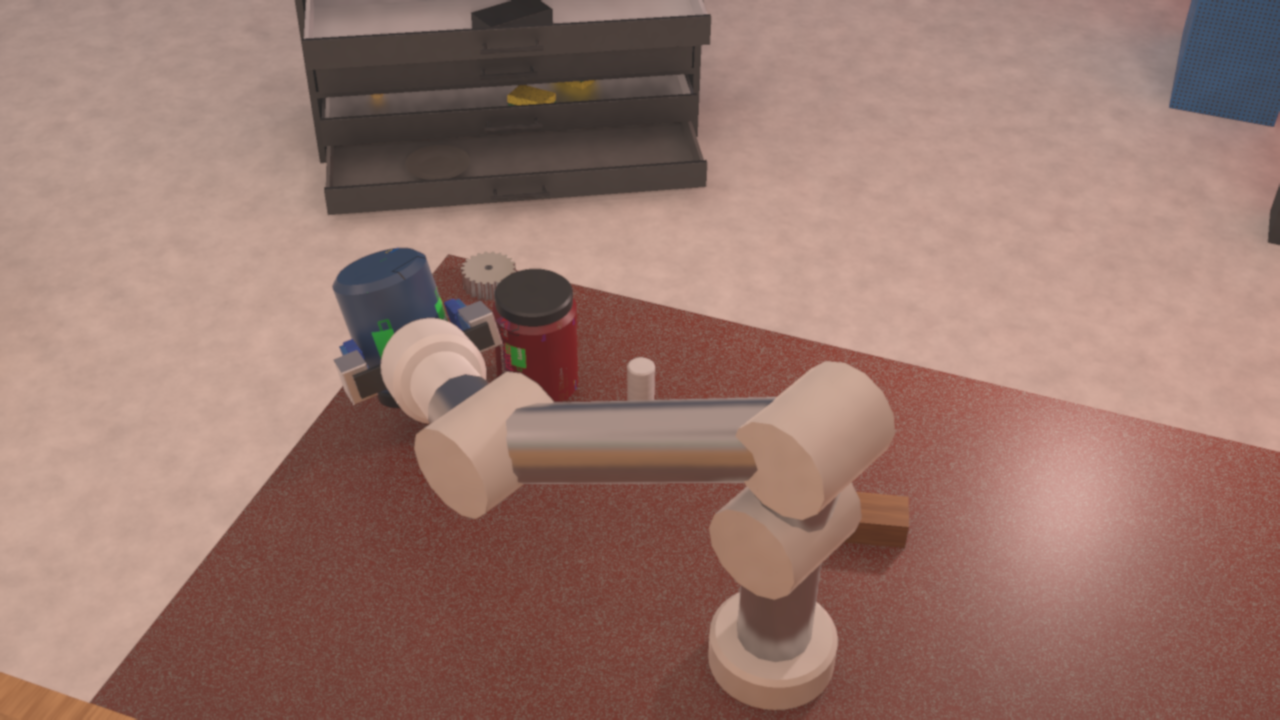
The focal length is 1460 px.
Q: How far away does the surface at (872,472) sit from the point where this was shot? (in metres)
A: 1.29 meters
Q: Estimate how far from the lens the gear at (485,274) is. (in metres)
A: 1.47 meters
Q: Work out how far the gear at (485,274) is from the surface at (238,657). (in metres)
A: 0.49 meters
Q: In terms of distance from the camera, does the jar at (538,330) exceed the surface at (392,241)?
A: no
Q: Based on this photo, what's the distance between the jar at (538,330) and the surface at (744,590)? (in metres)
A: 0.34 meters
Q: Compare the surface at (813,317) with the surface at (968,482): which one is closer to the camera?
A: the surface at (968,482)
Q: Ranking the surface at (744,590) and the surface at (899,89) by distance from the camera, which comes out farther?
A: the surface at (899,89)
